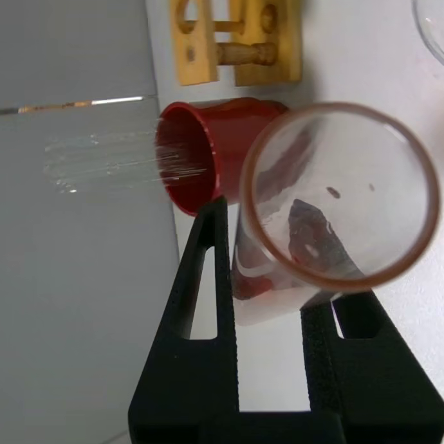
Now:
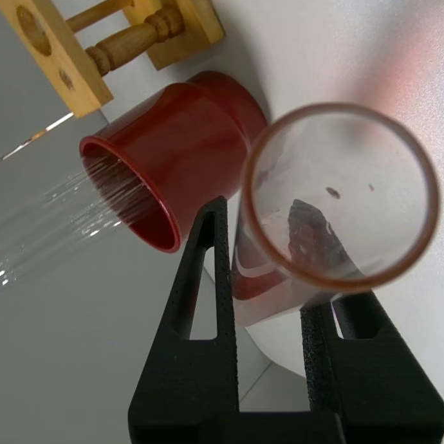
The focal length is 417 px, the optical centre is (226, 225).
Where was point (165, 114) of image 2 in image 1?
[239, 112]
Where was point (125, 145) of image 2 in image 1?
[208, 117]
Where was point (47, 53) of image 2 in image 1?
[186, 32]
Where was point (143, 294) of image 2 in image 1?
[122, 271]
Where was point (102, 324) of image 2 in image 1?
[77, 281]
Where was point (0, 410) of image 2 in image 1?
out of view
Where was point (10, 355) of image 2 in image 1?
out of view
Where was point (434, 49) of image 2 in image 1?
out of view
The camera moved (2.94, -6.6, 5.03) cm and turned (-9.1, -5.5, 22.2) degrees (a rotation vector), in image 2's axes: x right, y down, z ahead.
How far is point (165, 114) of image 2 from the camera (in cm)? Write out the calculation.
In image 1: (239, 112)
Lens distortion: small
Without the rotation = (239, 112) rotated by (9.1, 5.5, -22.2) degrees = (221, 34)
Shift in y = 34 - 114 = -80 px
Pixels from centre = 34 - 225 = -191 px
Depth = (focal length * move down - pixels from centre * move ahead) / shift = (417 * (-6.6) - (-191) * 5.03) / (-80) = (-2752.2 - (-960.73)) / (-80) = -1791.47 / (-80) = 22.4 cm
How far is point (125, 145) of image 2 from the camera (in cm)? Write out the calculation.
In image 1: (208, 117)
Lens distortion: small
Without the rotation = (208, 117) rotated by (9.1, 5.5, -22.2) degrees = (193, 53)
Shift in y = 53 - 145 = -92 px
Pixels from centre = 53 - 225 = -172 px
Depth = (focal length * move down - pixels from centre * move ahead) / shift = (417 * (-6.6) - (-172) * 5.03) / (-92) = (-2752.2 - (-865.16)) / (-92) = -1887.04 / (-92) = 20.5 cm
